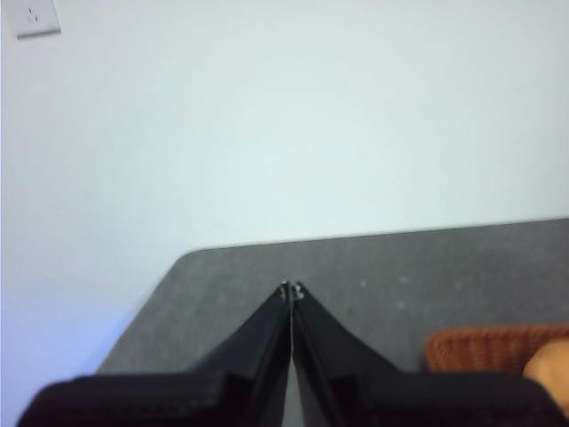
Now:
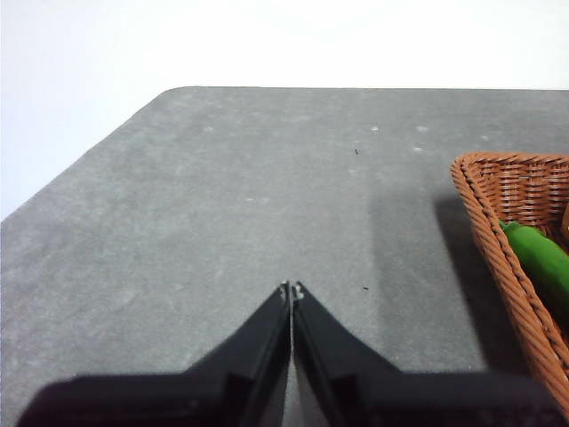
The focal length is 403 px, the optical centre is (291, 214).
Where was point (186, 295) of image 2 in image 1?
out of view
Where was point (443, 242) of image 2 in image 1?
hidden
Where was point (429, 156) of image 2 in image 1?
[412, 312]
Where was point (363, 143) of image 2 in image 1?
[354, 302]
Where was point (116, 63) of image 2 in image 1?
[137, 237]
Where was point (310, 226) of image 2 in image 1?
hidden
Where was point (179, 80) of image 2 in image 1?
[191, 245]
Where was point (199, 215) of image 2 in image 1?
hidden
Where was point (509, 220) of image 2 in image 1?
hidden
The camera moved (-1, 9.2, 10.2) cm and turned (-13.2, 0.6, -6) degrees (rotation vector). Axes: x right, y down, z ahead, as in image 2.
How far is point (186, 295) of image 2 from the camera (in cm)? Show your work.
Match in image 1: out of view, so can't triangulate
Estimated depth ≈ 29.8 cm
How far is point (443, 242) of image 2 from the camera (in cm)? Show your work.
Match in image 1: hidden, so can't triangulate
Estimated depth ≈ 34.6 cm
